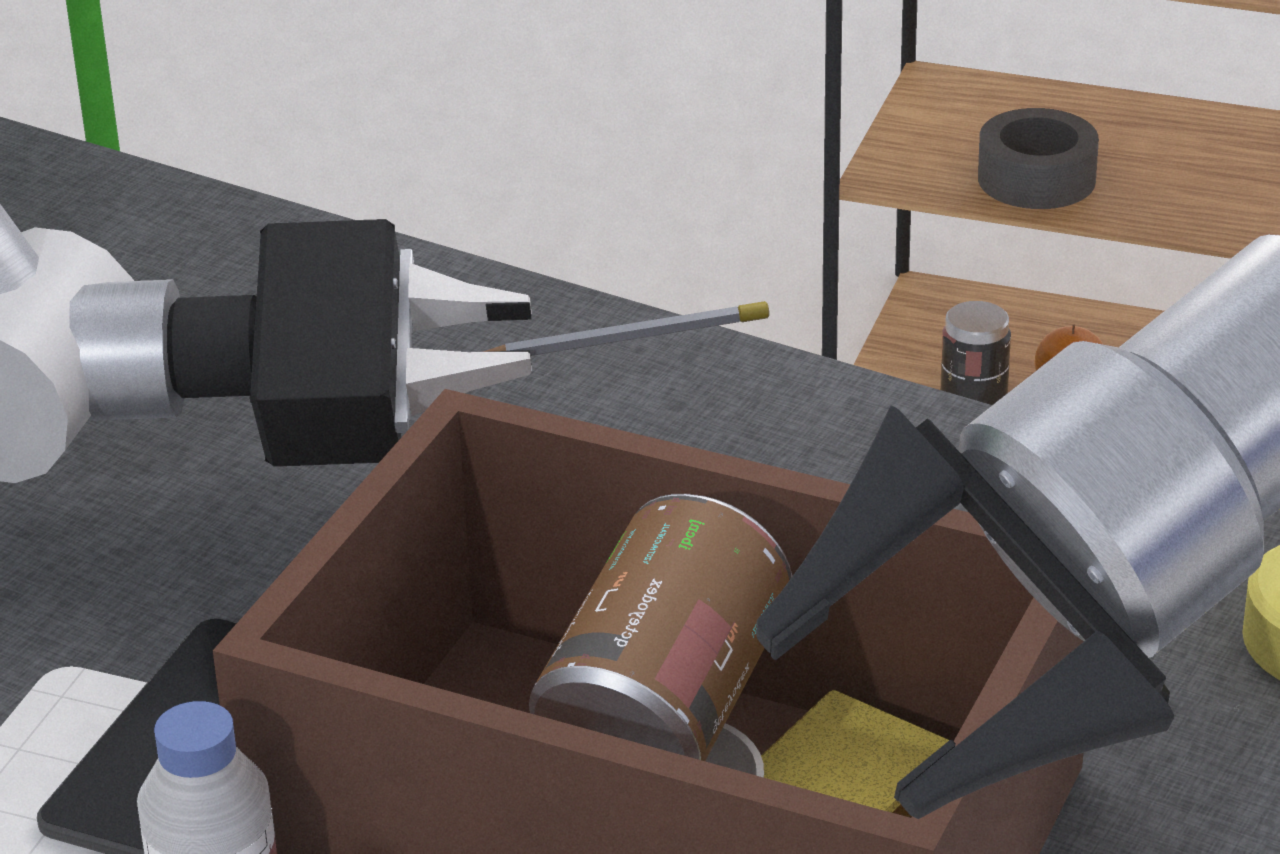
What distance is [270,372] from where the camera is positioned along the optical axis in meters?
1.390

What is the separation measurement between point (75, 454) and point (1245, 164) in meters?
1.747

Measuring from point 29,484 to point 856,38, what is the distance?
243.7cm

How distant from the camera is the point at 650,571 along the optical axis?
1.237m

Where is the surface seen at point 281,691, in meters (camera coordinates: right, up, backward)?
(-0.141, -0.104, -1.209)

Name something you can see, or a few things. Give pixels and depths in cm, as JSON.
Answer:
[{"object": "bottle", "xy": [203, 788], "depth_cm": 118.1}, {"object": "pencil", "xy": [640, 329], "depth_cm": 142.5}]

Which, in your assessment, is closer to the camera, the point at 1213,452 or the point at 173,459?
the point at 1213,452

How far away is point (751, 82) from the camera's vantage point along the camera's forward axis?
12.290 feet

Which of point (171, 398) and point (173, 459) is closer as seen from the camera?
point (171, 398)

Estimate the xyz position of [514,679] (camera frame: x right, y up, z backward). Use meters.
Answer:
(-0.056, -0.113, -1.378)

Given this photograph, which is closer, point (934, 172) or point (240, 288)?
point (240, 288)

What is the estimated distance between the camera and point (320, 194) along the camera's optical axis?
11.637 ft

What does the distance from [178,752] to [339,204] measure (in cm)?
239.1

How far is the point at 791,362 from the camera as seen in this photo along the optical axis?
1596 millimetres

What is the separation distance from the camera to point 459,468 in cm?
136.2

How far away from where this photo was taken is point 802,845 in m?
1.134

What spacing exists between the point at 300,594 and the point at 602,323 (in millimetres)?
423

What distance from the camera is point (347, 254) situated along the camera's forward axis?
4.678ft
